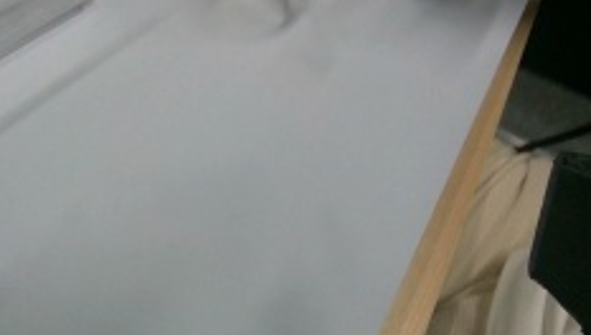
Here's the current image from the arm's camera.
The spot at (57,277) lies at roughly 18.9cm from the camera.
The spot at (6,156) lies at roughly 21.6cm from the camera.
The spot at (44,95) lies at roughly 24.4cm from the camera.
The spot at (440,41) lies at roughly 36.6cm from the camera.
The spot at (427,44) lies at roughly 36.1cm from the camera.
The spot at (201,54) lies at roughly 29.5cm from the camera.
